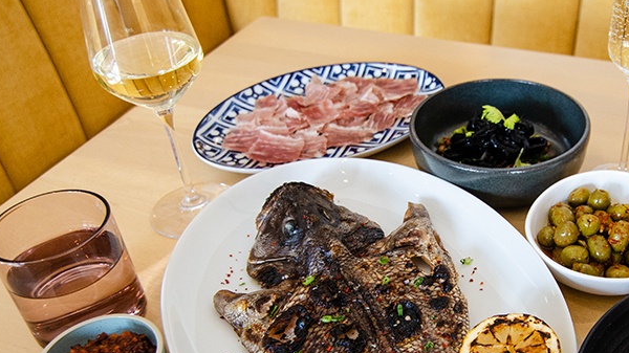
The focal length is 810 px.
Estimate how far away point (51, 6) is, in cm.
93.5
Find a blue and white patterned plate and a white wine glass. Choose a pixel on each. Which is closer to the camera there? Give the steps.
Blue and white patterned plate: at (296, 86), depth ~ 83.7 cm
White wine glass: at (144, 53), depth ~ 61.3 cm
Comparison: 61.3 < 83.7
Closer to the camera: white wine glass
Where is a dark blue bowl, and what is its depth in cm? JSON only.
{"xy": [508, 101], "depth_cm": 74.6}
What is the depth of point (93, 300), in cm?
55.0
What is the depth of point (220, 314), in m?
0.567
